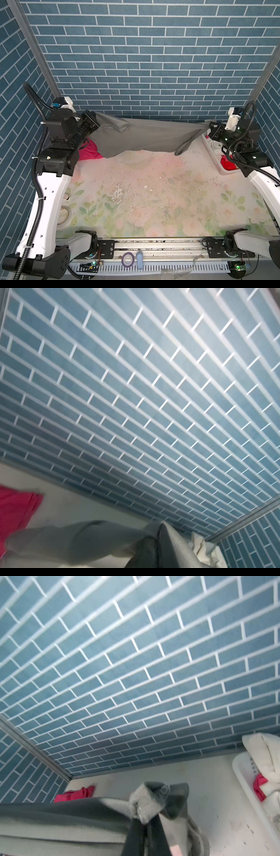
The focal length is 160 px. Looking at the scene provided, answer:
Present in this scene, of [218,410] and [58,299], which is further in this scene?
[218,410]

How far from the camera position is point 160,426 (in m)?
0.53

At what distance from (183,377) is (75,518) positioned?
0.59 metres

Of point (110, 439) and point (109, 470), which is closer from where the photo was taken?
point (110, 439)

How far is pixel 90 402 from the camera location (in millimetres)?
506

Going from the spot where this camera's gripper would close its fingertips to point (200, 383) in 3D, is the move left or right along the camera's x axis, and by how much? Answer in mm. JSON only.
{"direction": "right", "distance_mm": 171}

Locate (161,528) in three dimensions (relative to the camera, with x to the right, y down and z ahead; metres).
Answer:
(0.012, 0.053, 0.083)

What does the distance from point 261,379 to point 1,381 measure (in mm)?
745

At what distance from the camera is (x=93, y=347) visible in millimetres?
434

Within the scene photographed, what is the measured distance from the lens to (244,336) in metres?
0.40

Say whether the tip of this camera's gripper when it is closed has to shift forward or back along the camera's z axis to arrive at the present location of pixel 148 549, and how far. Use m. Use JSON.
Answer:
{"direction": "back", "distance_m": 0.021}

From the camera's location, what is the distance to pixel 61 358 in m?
0.45

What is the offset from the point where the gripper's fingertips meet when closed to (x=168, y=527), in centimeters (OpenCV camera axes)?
(0.7, -0.7, -0.9)

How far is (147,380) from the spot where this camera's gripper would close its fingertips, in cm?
41.7

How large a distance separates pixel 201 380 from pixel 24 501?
0.64 meters

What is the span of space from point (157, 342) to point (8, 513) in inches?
23.75

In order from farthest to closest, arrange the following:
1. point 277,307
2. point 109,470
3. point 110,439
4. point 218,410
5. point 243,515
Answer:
point 243,515 > point 109,470 > point 110,439 > point 218,410 > point 277,307

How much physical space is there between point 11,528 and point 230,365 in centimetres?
74.1

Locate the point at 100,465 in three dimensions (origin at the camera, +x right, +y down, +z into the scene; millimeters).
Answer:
(-153, 140, 630)

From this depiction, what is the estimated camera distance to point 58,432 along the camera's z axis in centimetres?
56.3

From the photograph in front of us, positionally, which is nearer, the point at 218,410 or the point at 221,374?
the point at 221,374

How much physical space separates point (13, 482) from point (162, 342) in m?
0.63

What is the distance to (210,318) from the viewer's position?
0.39 metres

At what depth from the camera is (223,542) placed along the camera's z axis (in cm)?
84.9

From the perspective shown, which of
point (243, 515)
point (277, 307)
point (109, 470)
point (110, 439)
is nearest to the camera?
point (277, 307)

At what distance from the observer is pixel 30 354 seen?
0.45 m

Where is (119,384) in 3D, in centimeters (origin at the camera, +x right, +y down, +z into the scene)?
(-5.7, -11.5, 47.4)
